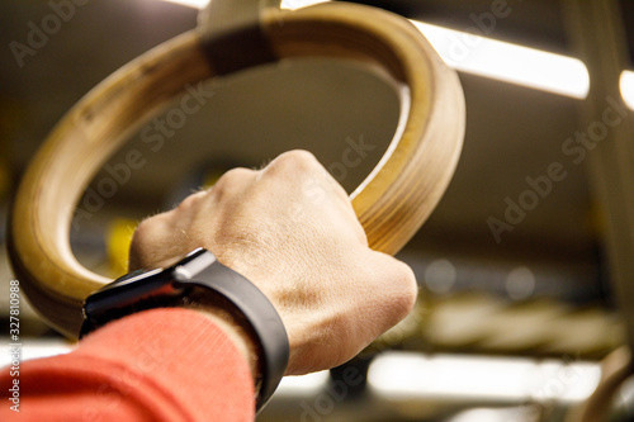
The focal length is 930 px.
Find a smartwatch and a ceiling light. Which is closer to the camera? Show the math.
Smartwatch: at (199, 292), depth: about 38.9 cm
Ceiling light: at (479, 378), depth: about 348.0 cm
Compare the depths: 38.9 < 348.0
Closer: smartwatch
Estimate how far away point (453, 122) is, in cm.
45.1
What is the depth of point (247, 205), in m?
0.434
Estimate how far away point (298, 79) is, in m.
1.738
